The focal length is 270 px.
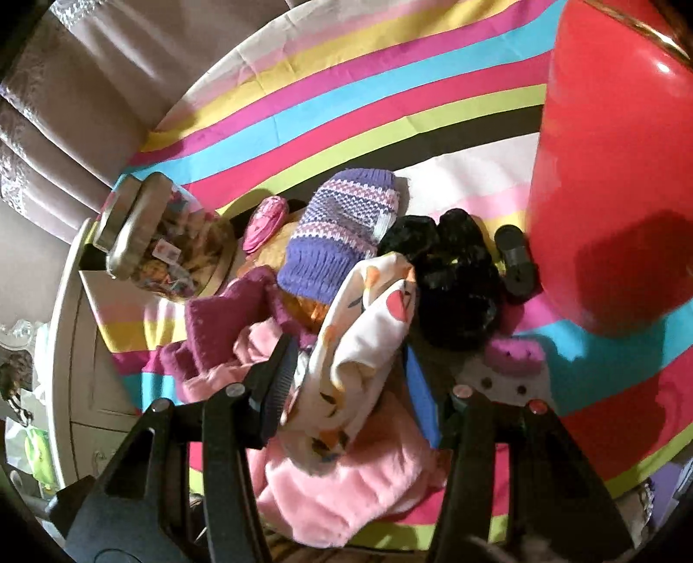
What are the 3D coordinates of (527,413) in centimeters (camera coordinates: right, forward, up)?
(5.7, 6.2, -4.6)

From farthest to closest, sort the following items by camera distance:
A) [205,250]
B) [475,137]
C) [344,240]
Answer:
[205,250]
[475,137]
[344,240]

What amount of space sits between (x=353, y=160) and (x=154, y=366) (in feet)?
1.247

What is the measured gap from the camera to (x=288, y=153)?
35.0 cm

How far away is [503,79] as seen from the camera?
22.6 centimetres

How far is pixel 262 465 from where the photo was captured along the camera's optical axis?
0.125 meters

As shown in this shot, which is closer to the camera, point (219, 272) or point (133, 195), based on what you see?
point (133, 195)

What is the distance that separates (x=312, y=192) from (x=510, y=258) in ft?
0.711

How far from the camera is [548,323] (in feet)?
0.442

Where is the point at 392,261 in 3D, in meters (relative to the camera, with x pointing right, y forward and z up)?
(0.019, 0.117, 0.004)

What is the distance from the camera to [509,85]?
0.219 meters

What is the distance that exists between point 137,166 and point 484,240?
22.33 inches

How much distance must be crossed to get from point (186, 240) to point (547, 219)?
315 mm

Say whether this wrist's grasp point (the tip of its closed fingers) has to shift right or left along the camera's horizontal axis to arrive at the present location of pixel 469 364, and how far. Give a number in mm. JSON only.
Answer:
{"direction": "right", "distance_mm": 63}

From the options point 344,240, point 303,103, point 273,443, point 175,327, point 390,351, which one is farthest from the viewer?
point 303,103

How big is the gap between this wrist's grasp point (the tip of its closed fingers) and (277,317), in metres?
0.079

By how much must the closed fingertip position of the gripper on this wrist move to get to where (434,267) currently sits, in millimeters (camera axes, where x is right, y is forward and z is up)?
(49, 23, 38)

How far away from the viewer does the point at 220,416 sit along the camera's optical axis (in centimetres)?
6.2

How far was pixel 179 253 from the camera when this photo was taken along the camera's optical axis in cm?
24.4

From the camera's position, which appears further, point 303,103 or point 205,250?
point 303,103

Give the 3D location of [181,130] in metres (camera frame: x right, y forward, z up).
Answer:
(-0.320, 0.382, 0.265)

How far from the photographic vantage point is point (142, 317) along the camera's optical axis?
32.0 centimetres

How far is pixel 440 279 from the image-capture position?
0.469 ft

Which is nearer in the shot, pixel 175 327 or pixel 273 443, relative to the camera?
pixel 273 443

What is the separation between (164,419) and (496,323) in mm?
158

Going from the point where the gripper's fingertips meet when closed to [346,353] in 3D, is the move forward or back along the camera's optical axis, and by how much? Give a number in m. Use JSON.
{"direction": "back", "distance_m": 0.031}

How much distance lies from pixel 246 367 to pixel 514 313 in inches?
6.90
